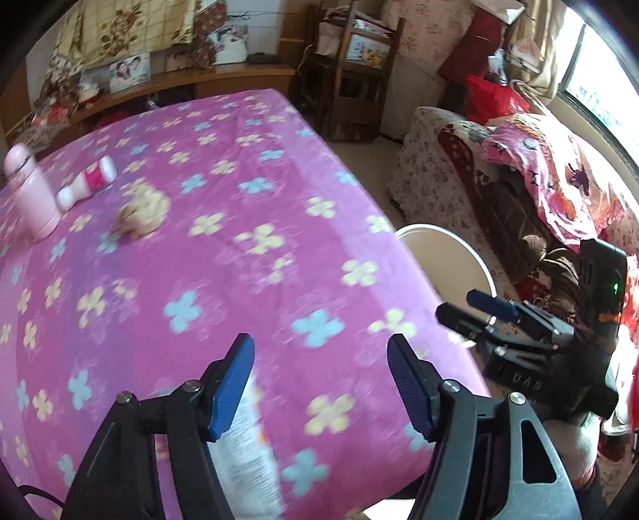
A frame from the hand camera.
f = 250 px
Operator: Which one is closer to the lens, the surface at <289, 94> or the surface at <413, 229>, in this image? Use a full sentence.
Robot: Of the two, the surface at <289, 94> and the surface at <413, 229>, the one nearest the camera is the surface at <413, 229>.
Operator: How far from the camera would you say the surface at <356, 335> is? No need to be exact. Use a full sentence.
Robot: The surface at <356, 335> appears at a camera distance of 228 mm.
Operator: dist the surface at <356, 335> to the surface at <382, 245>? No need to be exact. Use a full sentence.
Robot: The vector from the surface at <356, 335> to the surface at <382, 245> has a length of 126 mm.
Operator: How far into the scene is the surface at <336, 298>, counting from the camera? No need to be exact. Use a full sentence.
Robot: The surface at <336, 298> is at a depth of 246 mm.
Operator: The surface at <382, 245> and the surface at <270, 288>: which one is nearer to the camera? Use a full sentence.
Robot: Of the surface at <382, 245> and the surface at <270, 288>, the shallower in depth is the surface at <270, 288>.
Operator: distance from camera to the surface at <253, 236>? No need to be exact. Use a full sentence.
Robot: Relative to the camera, the surface at <253, 236> sits at a depth of 267 mm.
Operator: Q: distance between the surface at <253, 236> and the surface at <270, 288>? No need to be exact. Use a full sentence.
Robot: The estimated distance from the surface at <270, 288> to the surface at <253, 236> is 69 mm.
